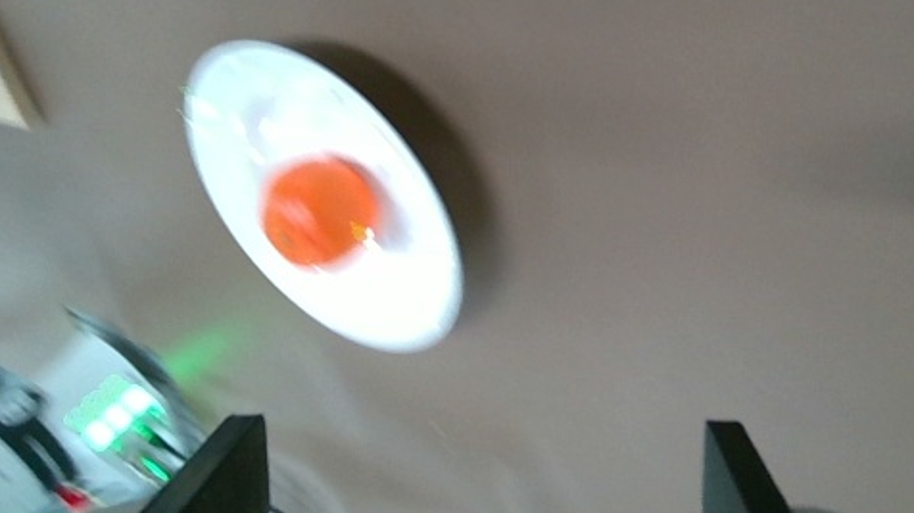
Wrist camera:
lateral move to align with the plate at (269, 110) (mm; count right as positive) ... -163
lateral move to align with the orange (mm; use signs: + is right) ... -122
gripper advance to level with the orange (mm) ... 295
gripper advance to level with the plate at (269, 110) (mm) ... 332
